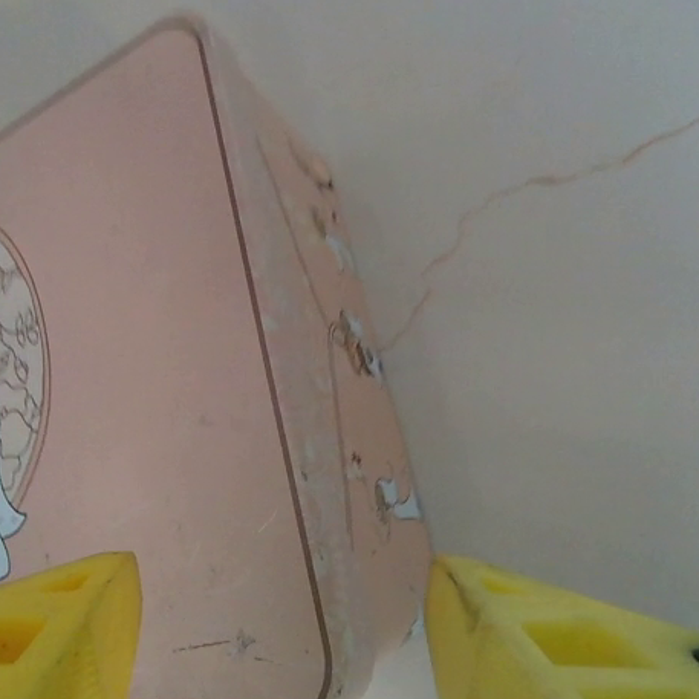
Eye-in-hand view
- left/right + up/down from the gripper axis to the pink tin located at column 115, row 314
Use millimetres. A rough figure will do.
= left 44, then up 14
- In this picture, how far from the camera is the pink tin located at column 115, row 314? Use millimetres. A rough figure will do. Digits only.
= 158
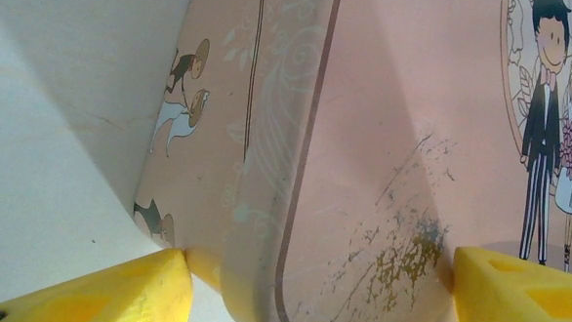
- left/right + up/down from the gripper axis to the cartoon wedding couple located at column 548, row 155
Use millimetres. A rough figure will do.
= right 83, then up 3
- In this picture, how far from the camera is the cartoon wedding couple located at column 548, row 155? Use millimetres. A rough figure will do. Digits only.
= 137
